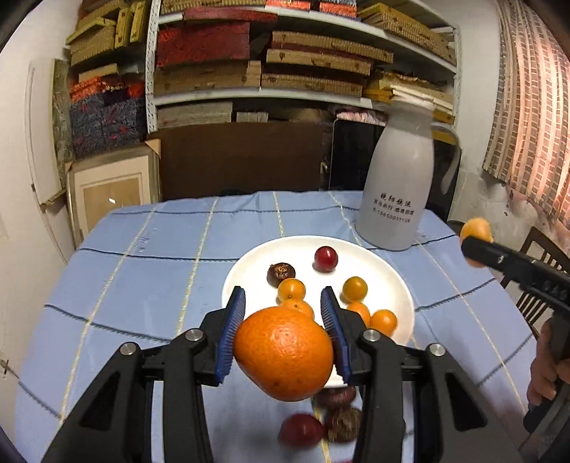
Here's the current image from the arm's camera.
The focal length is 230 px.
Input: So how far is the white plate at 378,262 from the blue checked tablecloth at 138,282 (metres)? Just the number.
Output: 0.40
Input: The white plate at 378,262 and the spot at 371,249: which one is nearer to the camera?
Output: white plate at 378,262
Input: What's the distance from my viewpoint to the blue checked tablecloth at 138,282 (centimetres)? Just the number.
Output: 31
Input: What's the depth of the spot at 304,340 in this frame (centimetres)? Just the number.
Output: 8
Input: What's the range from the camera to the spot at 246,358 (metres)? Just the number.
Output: 0.08
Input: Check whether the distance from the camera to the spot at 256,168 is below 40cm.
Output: No.
